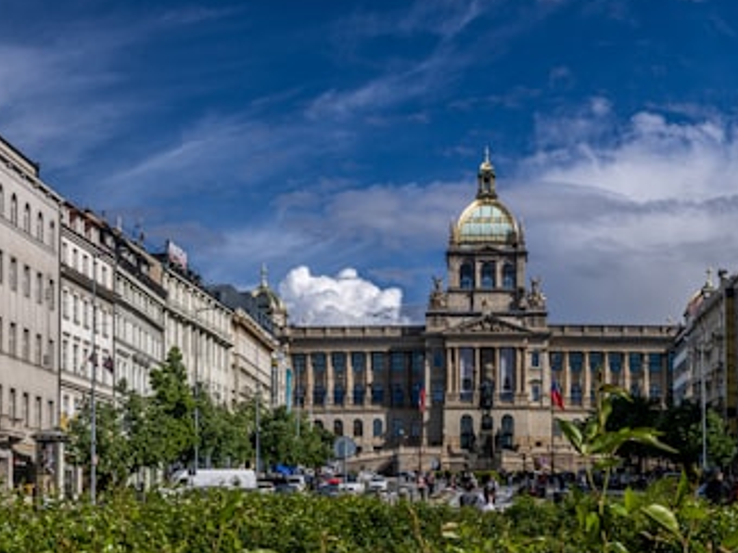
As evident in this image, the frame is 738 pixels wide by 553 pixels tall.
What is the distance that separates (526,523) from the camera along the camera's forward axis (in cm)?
2361

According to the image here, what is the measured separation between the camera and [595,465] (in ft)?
13.8

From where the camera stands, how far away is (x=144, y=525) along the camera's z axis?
1431 cm

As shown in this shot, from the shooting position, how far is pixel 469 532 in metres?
5.72

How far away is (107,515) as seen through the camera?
1483 centimetres

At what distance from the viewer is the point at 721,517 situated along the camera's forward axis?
1152cm
